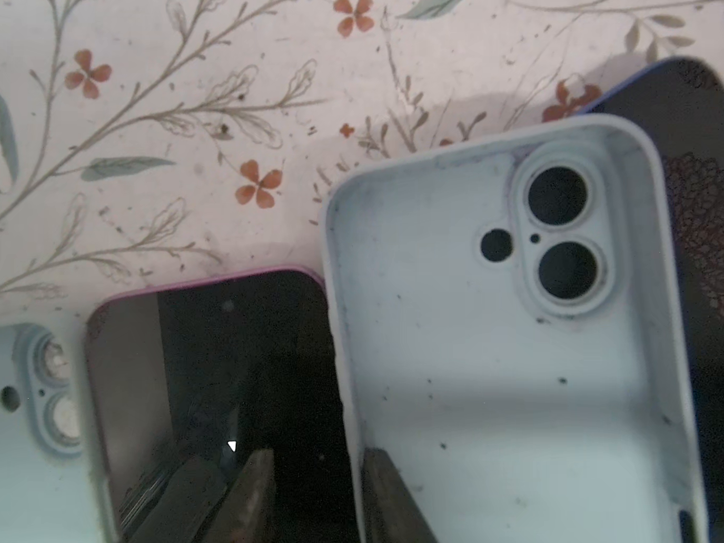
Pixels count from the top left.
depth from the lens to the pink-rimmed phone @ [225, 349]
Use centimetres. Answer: That's 9.5 cm.
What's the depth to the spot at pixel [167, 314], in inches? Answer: Looks like 3.8 in.
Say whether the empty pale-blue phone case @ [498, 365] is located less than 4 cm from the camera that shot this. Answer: No.
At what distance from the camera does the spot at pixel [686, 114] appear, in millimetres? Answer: It's about 101 mm away.
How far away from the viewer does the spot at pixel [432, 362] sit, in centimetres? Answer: 9.5 cm, roughly.
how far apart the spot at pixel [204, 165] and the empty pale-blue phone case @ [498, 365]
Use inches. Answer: Estimated: 3.8 in.
